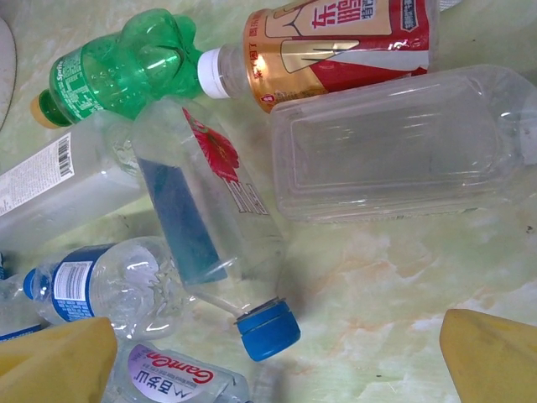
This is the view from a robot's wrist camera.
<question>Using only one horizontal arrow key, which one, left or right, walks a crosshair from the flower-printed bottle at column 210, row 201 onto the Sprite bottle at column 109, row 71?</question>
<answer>Left</answer>
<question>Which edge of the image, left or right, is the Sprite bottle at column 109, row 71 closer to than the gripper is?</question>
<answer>Left</answer>
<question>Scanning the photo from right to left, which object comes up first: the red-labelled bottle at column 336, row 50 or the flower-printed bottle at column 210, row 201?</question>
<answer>The red-labelled bottle</answer>
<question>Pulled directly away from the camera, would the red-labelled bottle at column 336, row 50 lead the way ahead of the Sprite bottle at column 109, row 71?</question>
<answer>No</answer>
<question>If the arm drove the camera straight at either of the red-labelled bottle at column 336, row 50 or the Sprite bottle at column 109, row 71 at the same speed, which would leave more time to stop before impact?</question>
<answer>The Sprite bottle</answer>
